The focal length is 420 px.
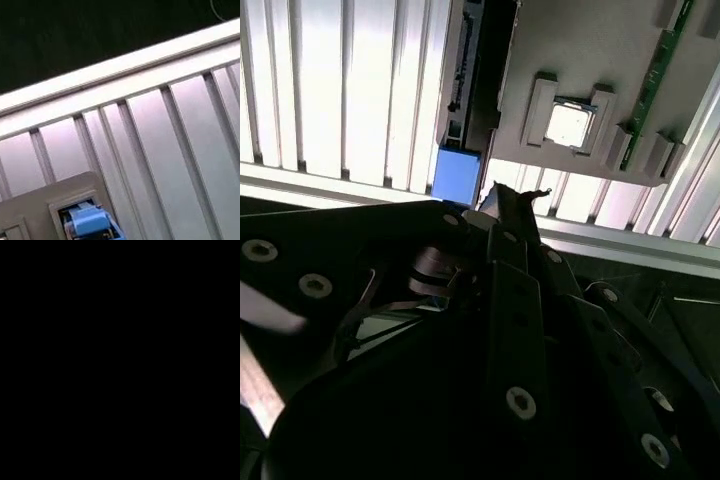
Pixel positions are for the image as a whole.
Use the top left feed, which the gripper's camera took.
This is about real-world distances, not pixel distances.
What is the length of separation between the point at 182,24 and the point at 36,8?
41.5 cm

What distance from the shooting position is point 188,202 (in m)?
0.366

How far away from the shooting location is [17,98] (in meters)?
0.355

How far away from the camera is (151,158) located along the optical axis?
0.366 m

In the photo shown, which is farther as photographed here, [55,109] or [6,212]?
[55,109]

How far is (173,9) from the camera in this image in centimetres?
125.0

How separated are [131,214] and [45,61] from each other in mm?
875

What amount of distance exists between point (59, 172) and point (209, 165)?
13.0 cm

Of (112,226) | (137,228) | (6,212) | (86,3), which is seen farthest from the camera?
(86,3)

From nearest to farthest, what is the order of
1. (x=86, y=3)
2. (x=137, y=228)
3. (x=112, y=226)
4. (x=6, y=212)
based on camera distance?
1. (x=112, y=226)
2. (x=6, y=212)
3. (x=137, y=228)
4. (x=86, y=3)

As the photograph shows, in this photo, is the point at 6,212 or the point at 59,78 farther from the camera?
the point at 59,78

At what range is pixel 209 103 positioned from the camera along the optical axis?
0.380m

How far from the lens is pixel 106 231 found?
203 millimetres

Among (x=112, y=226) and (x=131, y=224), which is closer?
(x=112, y=226)

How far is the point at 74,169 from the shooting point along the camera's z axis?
0.355 meters

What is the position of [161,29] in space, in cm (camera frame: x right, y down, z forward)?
(11.1, -25.5, 123.5)

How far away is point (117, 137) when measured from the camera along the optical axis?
1.197 feet

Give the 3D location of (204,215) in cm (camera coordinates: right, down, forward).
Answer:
(7.2, 8.3, 36.9)

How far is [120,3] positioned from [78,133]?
0.926 m

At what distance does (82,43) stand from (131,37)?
0.139 meters

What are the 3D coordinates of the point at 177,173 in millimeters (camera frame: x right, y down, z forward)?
(49, 46, 368)

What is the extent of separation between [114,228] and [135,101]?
0.179m

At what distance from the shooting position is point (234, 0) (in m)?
1.285
